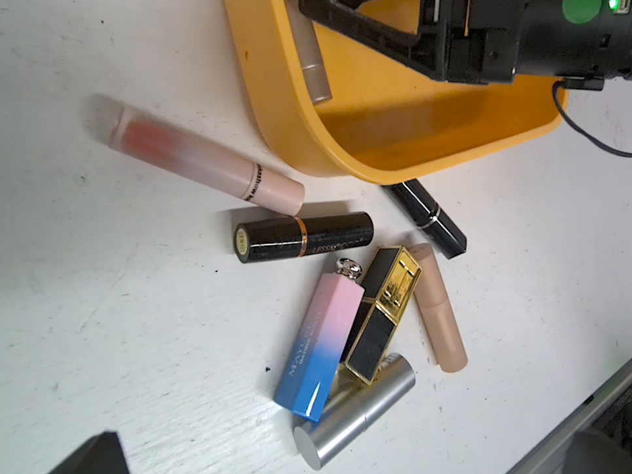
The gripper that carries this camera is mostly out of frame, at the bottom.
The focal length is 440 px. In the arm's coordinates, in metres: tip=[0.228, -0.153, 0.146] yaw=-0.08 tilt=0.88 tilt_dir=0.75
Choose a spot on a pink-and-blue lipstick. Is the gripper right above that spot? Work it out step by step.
Pink-and-blue lipstick: pixel (319, 343)
Going straight down, the gripper lands at: (169, 360)
Offset right in the picture: about 0.069 m
Offset up in the picture: about 0.004 m
Picture right, in the arm's axes = (cos(yaw), sin(yaw)) = (cos(-0.08), sin(-0.08)) = (0.997, -0.080)
Picture up, in the arm's axes = (-sin(yaw), cos(yaw)) = (0.080, 0.997)
Move = offset right * picture right + offset up * picture up = 0.069 * (0.997, -0.080) + 0.004 * (0.080, 0.997) = (0.069, -0.002) m
Target = tip + move = (0.228, -0.153) + (0.069, -0.002) = (0.297, -0.155) m
Length of the move = sqrt(0.069^2 + (-0.002)^2) = 0.069 m
Lined up (within 0.02 m)? 0.069 >= 0.02, so no
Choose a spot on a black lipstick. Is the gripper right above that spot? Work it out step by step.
Black lipstick: pixel (303, 236)
Going straight down, the gripper lands at: (169, 360)
Offset right in the picture: about 0.058 m
Offset up in the picture: about 0.054 m
Picture right, in the arm's axes = (cos(yaw), sin(yaw)) = (cos(-0.08), sin(-0.08)) = (0.997, -0.080)
Picture up, in the arm's axes = (-sin(yaw), cos(yaw)) = (0.080, 0.997)
Move = offset right * picture right + offset up * picture up = 0.058 * (0.997, -0.080) + 0.054 * (0.080, 0.997) = (0.062, 0.049) m
Target = tip + move = (0.228, -0.153) + (0.062, 0.049) = (0.290, -0.104) m
Length of the move = sqrt(0.062^2 + 0.049^2) = 0.079 m
Lined up (within 0.02 m)? 0.079 >= 0.02, so no
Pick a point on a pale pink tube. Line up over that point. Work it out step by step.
Pale pink tube: pixel (208, 155)
Going straight down, the gripper lands at: (169, 360)
Offset right in the picture: about 0.008 m
Offset up in the picture: about 0.087 m
Picture right, in the arm's axes = (cos(yaw), sin(yaw)) = (cos(-0.08), sin(-0.08)) = (0.997, -0.080)
Picture up, in the arm's axes = (-sin(yaw), cos(yaw)) = (0.080, 0.997)
Move = offset right * picture right + offset up * picture up = 0.008 * (0.997, -0.080) + 0.087 * (0.080, 0.997) = (0.015, 0.086) m
Target = tip + move = (0.228, -0.153) + (0.015, 0.086) = (0.243, -0.067) m
Length of the move = sqrt(0.015^2 + 0.086^2) = 0.087 m
Lined up before the move (within 0.02 m)? 0.087 >= 0.02, so no
